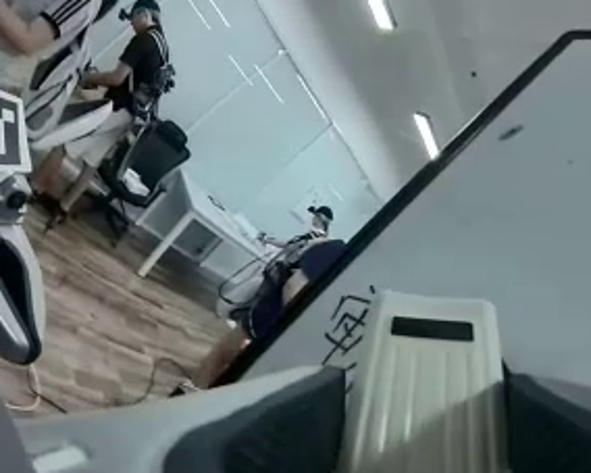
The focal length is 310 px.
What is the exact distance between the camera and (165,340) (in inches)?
98.10

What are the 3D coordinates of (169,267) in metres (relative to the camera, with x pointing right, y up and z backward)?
(-1.334, -0.326, -3.521)

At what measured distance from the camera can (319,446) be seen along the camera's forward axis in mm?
86

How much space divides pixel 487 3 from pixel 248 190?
3.44 metres

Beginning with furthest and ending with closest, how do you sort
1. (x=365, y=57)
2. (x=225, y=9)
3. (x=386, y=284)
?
(x=365, y=57) → (x=225, y=9) → (x=386, y=284)

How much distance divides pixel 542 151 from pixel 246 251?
127.65 inches

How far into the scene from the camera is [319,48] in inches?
139.18

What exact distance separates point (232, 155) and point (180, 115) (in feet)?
2.42

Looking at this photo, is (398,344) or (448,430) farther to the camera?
(398,344)

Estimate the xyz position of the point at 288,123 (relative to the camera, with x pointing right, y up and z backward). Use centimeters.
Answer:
(-13.9, 137.5, -391.5)

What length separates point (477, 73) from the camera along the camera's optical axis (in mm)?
2862

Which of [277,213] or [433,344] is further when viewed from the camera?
[277,213]

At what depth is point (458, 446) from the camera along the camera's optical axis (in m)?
0.07

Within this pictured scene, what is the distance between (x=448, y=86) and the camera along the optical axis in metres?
3.24

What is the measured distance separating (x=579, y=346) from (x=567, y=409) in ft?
0.30

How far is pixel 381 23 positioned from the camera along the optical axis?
93.25 inches

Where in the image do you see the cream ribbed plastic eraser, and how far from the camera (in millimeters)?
[417, 455], 76 millimeters

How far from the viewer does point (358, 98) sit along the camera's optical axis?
407.2 cm
